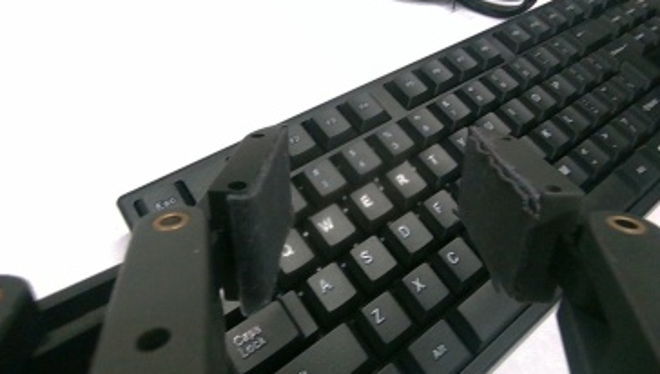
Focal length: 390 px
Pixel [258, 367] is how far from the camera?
12.2 cm
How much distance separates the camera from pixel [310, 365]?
12.3 cm
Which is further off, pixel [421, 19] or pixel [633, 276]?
pixel [421, 19]
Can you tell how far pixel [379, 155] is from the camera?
17.2 cm
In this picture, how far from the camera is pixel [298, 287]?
14.0 cm
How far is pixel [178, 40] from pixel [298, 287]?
15.8 cm
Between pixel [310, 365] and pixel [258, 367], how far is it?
1.6 cm
